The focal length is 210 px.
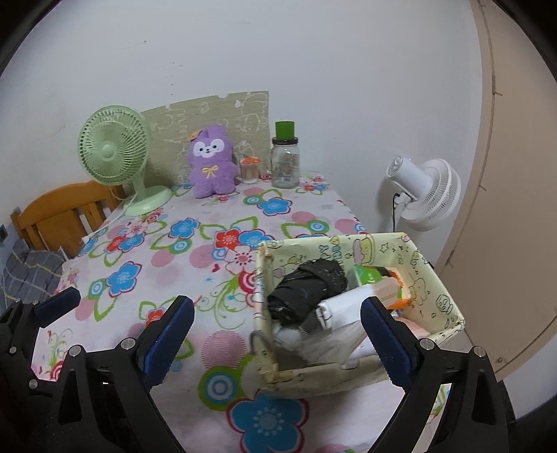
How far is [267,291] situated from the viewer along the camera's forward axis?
218 mm

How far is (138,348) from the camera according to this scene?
0.063 metres

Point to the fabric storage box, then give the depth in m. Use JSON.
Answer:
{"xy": [435, 279], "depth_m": 0.183}

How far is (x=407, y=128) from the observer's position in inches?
25.42

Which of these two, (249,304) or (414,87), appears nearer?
(249,304)

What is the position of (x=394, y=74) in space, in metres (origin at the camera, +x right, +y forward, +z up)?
(0.425, 0.514, 0.596)

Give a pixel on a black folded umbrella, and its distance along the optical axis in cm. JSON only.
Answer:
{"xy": [306, 289], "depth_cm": 18.5}

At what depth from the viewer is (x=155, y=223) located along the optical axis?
481 mm

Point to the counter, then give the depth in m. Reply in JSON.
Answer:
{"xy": [195, 279], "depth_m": 0.332}

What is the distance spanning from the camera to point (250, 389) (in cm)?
19.4

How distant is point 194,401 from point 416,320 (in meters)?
0.275

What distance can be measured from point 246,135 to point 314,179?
0.261m

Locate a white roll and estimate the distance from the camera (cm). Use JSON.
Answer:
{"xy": [348, 307], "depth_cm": 17.8}

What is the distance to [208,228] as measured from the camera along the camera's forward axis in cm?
44.8

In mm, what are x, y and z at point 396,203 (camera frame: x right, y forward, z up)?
(422, 667, 126)

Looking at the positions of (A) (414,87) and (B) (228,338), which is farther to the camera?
(A) (414,87)

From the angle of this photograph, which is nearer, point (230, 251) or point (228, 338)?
point (228, 338)

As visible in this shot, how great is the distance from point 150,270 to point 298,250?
0.282 metres

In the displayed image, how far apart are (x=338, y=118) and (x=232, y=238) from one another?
0.538m

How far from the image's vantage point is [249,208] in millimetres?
514

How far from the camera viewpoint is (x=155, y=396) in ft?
0.566

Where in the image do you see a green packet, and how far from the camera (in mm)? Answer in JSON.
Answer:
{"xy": [366, 275], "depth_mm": 232}
